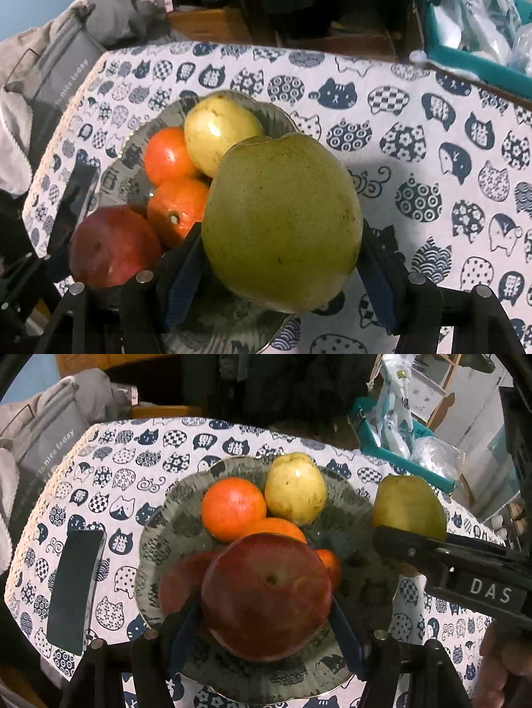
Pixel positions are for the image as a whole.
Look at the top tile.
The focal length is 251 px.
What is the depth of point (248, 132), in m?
0.184
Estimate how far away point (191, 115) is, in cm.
18.4
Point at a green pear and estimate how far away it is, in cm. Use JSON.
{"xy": [281, 223], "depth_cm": 8.0}
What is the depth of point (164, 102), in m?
0.309
